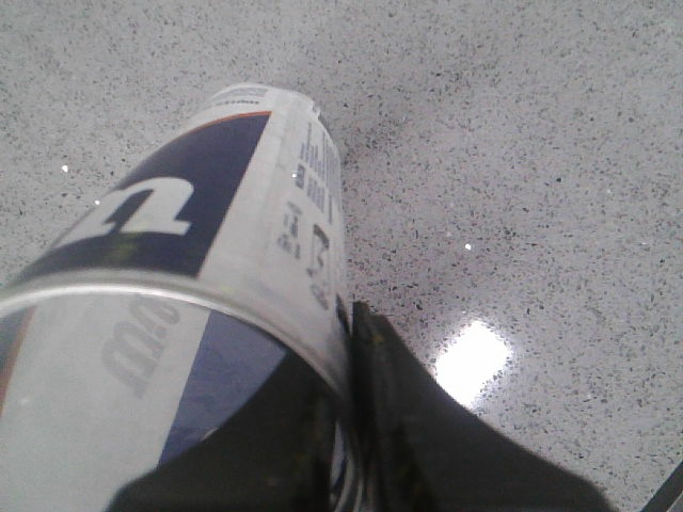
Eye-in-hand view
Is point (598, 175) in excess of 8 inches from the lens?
yes
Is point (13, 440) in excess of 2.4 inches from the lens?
yes
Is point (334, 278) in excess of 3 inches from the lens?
yes
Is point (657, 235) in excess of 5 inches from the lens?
yes
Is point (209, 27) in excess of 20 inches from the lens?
no
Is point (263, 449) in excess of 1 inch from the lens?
yes
